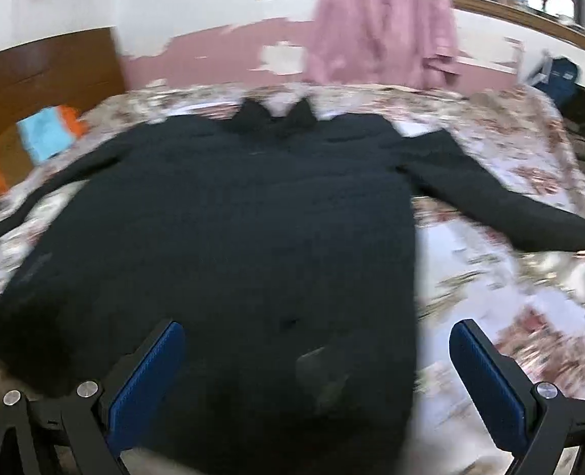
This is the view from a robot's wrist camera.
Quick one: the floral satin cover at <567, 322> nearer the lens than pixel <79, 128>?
yep
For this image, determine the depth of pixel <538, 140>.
76.9 centimeters
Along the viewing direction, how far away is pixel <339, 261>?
29.3 centimeters
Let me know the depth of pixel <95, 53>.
117.5 centimeters
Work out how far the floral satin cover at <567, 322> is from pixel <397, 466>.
28.5 centimeters
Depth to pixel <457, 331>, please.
9.8 centimeters
